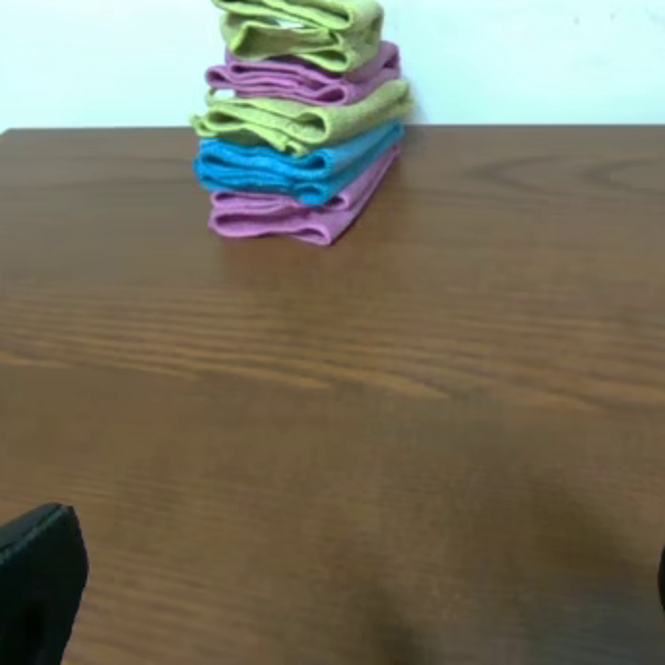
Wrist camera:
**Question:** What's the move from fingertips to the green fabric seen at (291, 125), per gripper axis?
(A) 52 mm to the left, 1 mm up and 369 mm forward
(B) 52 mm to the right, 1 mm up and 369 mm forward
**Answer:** (A) 52 mm to the left, 1 mm up and 369 mm forward

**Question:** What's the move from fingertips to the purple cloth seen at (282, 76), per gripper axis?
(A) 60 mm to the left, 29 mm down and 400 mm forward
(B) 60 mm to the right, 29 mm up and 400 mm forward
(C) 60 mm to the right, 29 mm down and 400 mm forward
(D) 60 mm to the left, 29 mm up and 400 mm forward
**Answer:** (D) 60 mm to the left, 29 mm up and 400 mm forward

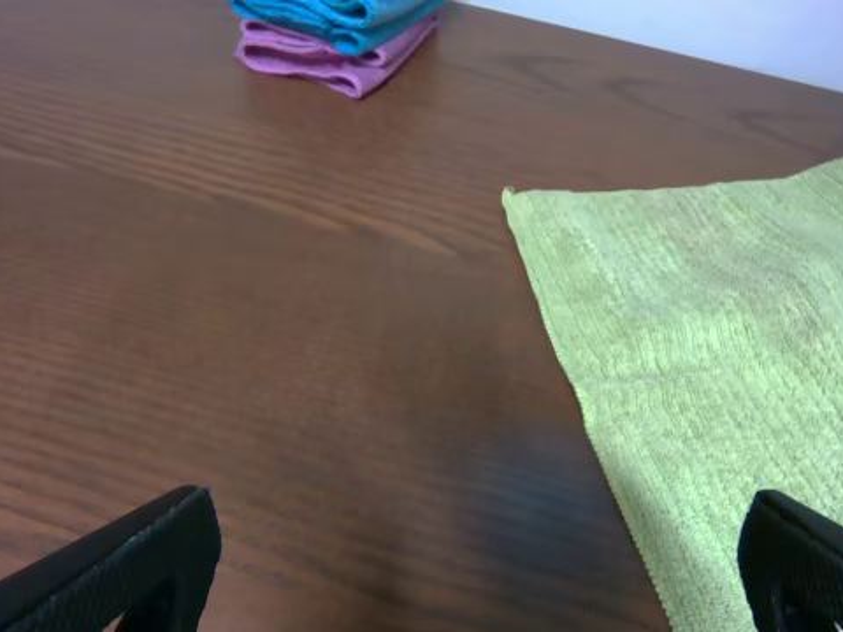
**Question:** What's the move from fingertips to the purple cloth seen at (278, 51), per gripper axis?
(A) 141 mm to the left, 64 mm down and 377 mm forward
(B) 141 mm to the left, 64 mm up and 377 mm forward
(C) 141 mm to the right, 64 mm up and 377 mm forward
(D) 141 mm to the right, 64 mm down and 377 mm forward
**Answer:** (B) 141 mm to the left, 64 mm up and 377 mm forward

